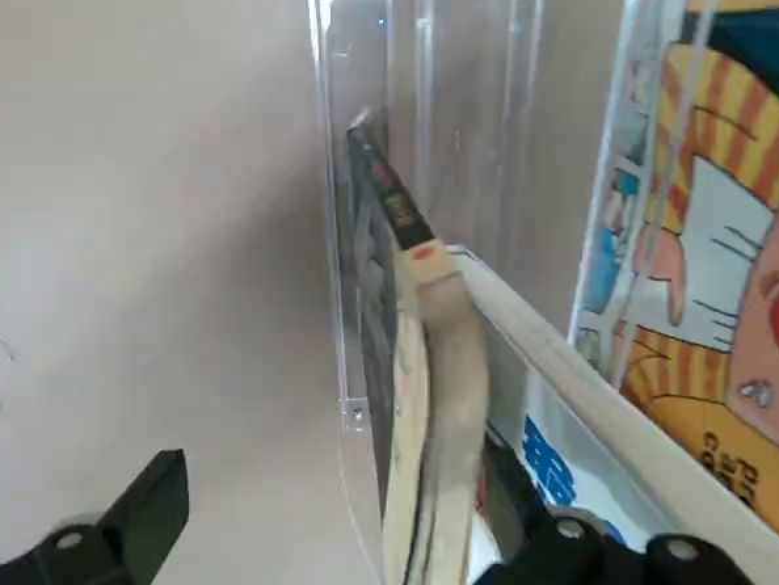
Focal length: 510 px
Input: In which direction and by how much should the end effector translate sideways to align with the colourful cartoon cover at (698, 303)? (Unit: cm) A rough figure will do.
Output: 9 cm right
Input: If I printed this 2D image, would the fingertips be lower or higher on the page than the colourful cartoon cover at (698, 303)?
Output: lower
